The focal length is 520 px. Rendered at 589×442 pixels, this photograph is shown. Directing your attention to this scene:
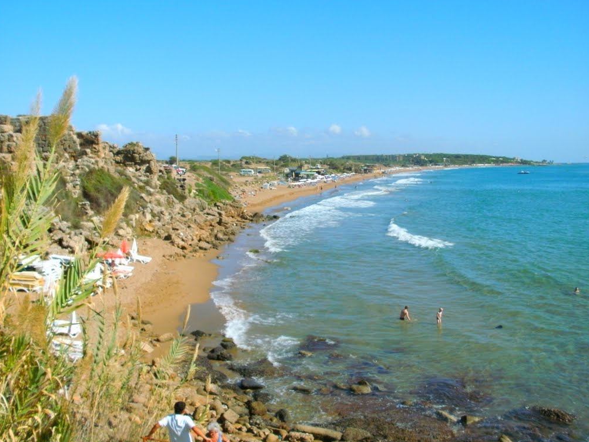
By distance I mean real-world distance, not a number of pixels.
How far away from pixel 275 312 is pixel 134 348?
45.3 ft

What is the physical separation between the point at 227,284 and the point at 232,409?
11713mm

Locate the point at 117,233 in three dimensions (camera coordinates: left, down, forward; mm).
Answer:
(9101, 652, 26677)

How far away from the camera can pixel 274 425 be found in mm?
10977

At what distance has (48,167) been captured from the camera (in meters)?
3.84

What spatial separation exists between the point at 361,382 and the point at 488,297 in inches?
407

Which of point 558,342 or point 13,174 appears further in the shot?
point 558,342

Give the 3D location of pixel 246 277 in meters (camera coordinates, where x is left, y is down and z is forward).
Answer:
(2.25, 2.64, 24.30)

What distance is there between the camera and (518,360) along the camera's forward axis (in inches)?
590

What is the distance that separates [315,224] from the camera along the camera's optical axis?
41840 millimetres

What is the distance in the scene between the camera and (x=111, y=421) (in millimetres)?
5762

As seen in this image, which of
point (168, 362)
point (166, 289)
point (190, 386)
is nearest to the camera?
point (168, 362)

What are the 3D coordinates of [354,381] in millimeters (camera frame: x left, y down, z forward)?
(-1553, 4144, 13332)

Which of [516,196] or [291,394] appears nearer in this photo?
[291,394]

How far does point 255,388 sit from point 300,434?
2.51m

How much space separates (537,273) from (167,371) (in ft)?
75.6

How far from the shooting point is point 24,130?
3.75 metres

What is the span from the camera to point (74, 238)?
21.9 m

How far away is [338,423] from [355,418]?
0.43m

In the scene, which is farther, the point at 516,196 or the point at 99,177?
the point at 516,196

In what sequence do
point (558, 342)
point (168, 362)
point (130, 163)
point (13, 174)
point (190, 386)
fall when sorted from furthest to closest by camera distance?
point (130, 163) > point (558, 342) > point (190, 386) > point (168, 362) > point (13, 174)

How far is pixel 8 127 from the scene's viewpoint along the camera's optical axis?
84.8ft

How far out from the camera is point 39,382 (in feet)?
13.4
